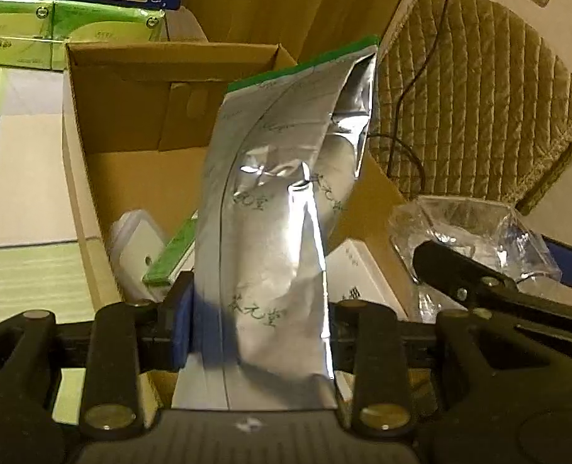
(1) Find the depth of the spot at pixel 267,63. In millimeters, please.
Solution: 435 millimeters
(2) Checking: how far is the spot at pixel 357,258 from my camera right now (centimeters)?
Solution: 35.5 centimeters
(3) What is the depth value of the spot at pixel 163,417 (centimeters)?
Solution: 6.4 centimeters
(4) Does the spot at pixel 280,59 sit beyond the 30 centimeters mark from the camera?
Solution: Yes
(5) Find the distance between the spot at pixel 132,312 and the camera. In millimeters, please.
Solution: 98 millimeters
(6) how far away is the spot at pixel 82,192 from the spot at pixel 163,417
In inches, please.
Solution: 9.4 inches
